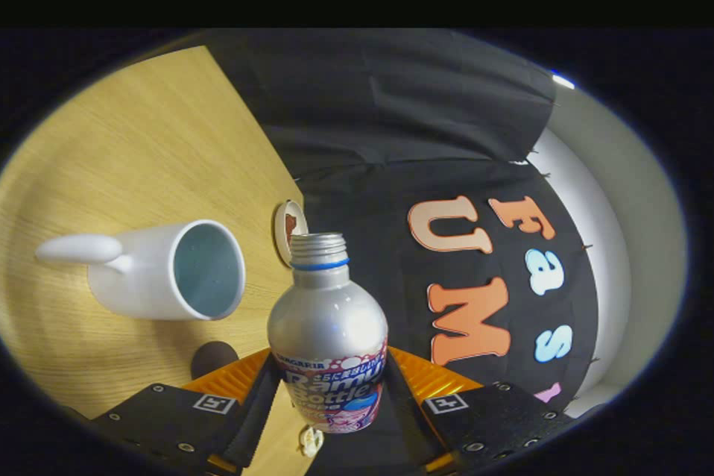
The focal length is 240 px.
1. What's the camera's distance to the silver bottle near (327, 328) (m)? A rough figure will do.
0.10 metres.
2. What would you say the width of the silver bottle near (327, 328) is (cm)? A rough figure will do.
Somewhere near 6 centimetres.
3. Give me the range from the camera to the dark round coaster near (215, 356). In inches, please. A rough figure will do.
Depth: 10 inches.
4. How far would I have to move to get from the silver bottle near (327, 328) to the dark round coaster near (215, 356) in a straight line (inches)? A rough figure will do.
My estimate is 8 inches.
